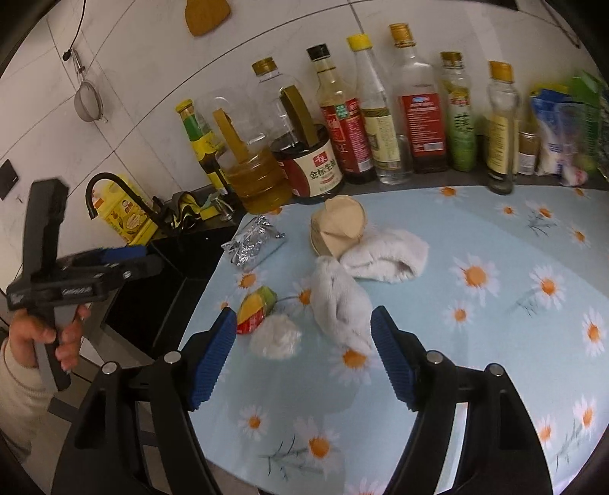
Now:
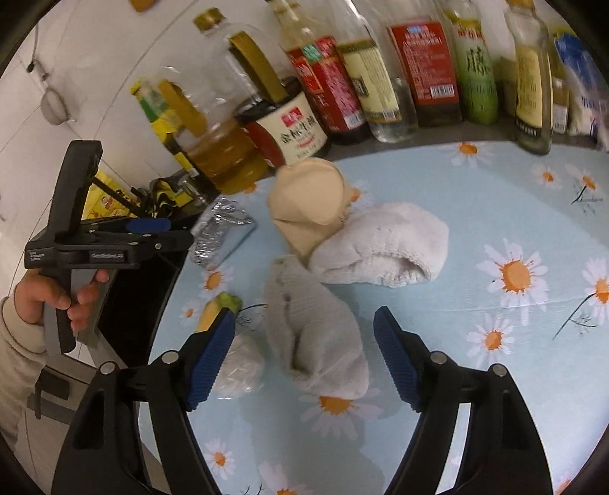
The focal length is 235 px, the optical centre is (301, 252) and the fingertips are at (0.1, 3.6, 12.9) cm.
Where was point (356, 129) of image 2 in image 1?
[365, 172]
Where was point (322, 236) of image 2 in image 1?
[347, 246]
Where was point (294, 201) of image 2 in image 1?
[335, 221]
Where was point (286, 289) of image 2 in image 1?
[331, 274]
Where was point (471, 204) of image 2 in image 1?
[446, 230]
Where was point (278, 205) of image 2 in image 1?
[326, 223]
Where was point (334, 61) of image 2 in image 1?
[357, 118]
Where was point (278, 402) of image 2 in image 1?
[310, 364]
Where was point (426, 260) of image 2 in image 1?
[413, 263]
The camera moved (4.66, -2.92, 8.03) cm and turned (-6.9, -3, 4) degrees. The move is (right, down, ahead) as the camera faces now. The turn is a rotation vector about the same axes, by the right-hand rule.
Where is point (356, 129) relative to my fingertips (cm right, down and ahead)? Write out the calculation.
Match in image 1: (365, 172)
Lens distortion: noticeable, but triangulation still works here
Corrected for the turn = (365, 172) rotated by (6.9, 3, -4) degrees = (375, 132)
Shift in x = 375 − 356 = 19 px
Pixels from centre = 375 − 301 = 74 px
Depth = (focal length × move right − pixels from centre × move ahead) ÷ shift = (235 × 4.66 − 74 × 8.03) ÷ 19 = (1095.1 − 594.22) ÷ 19 = 500.88 ÷ 19 = 26.4 cm
Right of the camera ≈ 6.9 cm
Down from the camera ≈ -15.8 cm
From the fingertips = (right, down, depth) − fingertips = (6.9, -15.8, 26.4) − (0.1, 3.6, 12.9) = (6.8, -19.4, 13.5) cm
If I closed now, would that point be between the fingertips? no
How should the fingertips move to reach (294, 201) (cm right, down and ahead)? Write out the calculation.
Match in image 1: (335, 221)
Lens distortion: small
Corrected for the turn = (335, 221) rotated by (6.9, 3, -4) degrees = (345, 188)
Shift in x = 345 − 294 = 51 px
Pixels from centre = 345 − 301 = 44 px
Depth = (focal length × move right − pixels from centre × move ahead) ÷ shift = (235 × 4.66 − 44 × 8.03) ÷ 51 = (1095.1 − 353.32) ÷ 51 = 741.78 ÷ 51 = 14.5 cm
Right of the camera = (x − centre x) × depth ÷ focal length = (294 − 301) × 14.5 ÷ 235 = -0.4 cm
Down from the camera = (y − centre y) × depth ÷ focal length = (201 − 252) × 14.5 ÷ 235 = -3.1 cm
From the fingertips = (right, down, depth) − fingertips = (-0.4, -3.1, 14.5) − (0.1, 3.6, 12.9) = (-0.5, -6.7, 1.6) cm
If I closed now, would that point be between the fingertips? no
